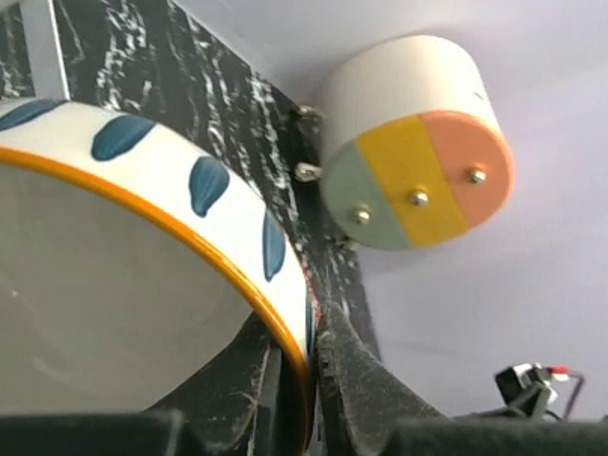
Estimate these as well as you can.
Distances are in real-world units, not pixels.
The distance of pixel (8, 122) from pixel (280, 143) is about 0.641 m.
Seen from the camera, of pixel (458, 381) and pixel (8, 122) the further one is pixel (458, 381).
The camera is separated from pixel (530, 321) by 0.854 m.
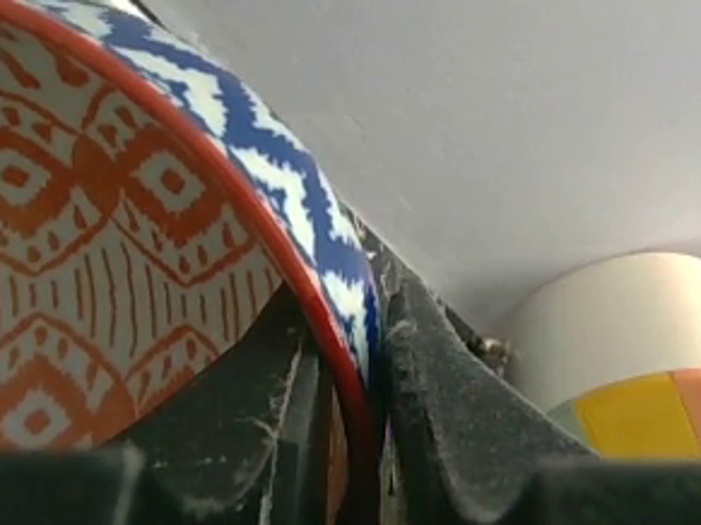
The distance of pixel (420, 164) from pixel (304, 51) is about 0.152 m.
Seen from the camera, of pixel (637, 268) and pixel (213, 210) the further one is pixel (637, 268).
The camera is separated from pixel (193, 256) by 0.155 m.
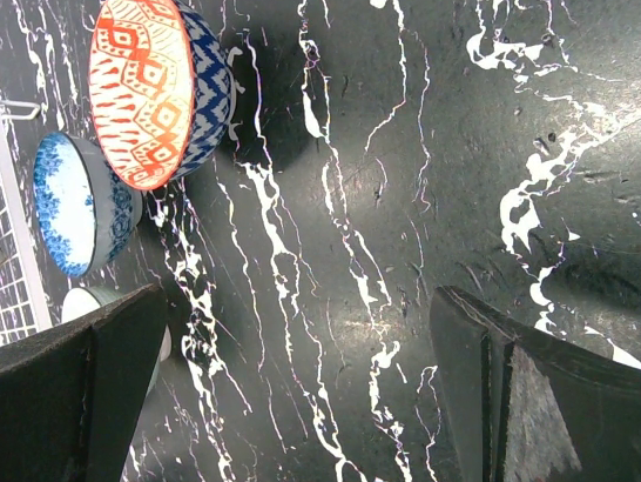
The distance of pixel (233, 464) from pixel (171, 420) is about 0.086 m.
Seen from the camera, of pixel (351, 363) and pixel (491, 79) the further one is pixel (351, 363).
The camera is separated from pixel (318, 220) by 0.267 m.
